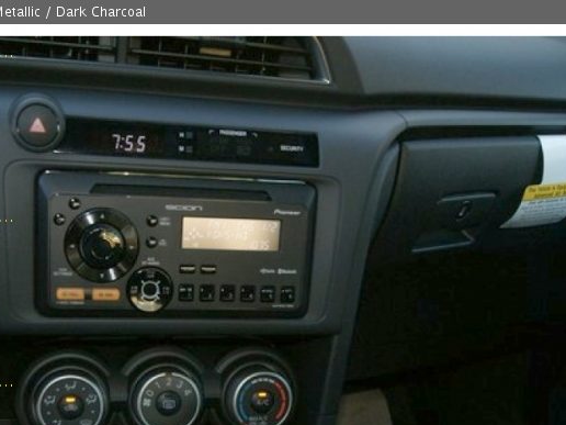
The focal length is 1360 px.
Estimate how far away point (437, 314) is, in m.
1.299
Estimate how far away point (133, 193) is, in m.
0.930
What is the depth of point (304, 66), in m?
0.963
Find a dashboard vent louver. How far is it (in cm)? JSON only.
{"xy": [159, 53], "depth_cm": 92.1}
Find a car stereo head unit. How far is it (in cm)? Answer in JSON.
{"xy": [171, 246], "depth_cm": 94.8}
